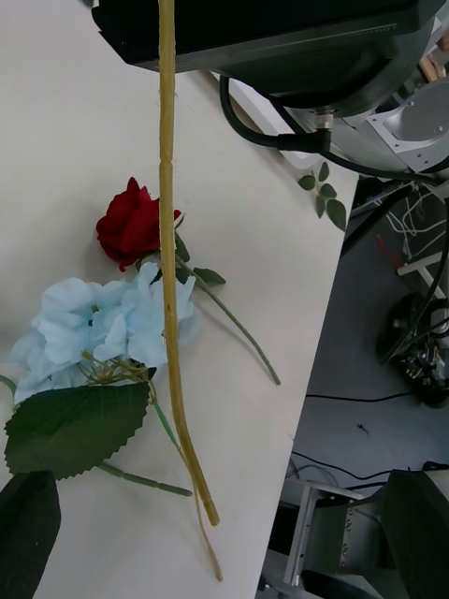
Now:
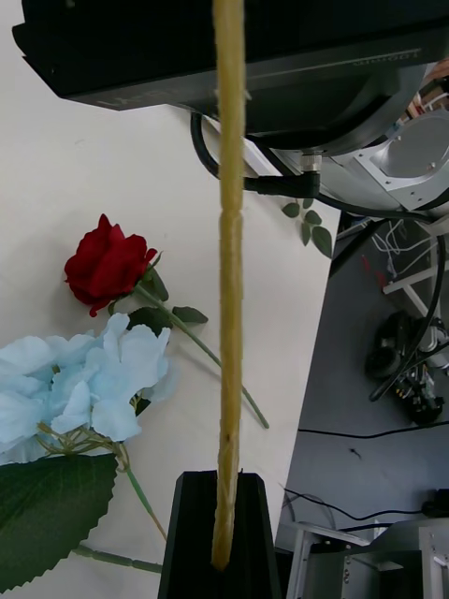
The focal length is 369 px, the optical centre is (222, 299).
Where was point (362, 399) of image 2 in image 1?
[372, 377]
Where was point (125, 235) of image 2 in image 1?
[152, 198]
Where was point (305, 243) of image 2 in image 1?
[319, 216]
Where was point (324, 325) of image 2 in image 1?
[336, 304]
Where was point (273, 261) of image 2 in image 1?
[288, 231]
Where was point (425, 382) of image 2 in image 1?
[435, 363]
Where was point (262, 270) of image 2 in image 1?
[277, 239]
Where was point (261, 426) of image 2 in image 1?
[273, 382]
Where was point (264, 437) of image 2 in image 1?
[275, 393]
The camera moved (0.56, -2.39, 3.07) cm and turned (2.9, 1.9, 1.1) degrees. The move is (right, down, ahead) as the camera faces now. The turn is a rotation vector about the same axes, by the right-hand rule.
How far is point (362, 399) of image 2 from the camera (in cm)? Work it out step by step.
In image 1: (372, 377)
Lens distortion: small
With the camera's turn undone = (372, 377) rotated by (-2.9, -1.9, -1.1) degrees = (361, 393)
Shift in y = 393 - 399 = -6 px, too small to triangulate
Depth ≈ 201.2 cm
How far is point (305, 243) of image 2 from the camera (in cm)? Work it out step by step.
In image 1: (319, 216)
Lens distortion: small
With the camera's turn undone = (319, 216) rotated by (-2.9, -1.9, -1.1) degrees = (304, 234)
Shift in y = 234 - 243 = -9 px, too small to triangulate
Depth ≈ 69.6 cm
